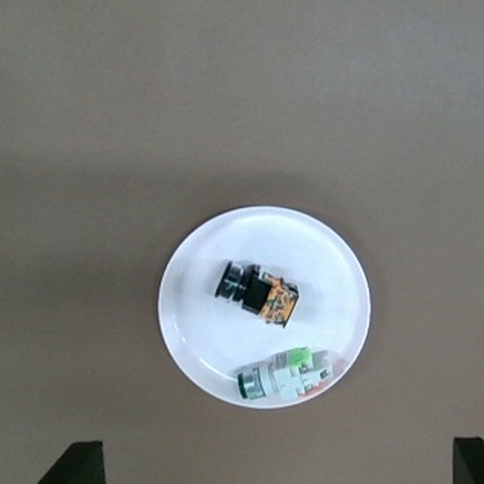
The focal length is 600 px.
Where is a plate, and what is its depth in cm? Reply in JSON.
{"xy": [213, 339], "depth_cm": 53.6}
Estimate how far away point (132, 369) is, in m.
0.54
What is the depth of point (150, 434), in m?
0.56
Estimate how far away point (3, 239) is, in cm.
51.3
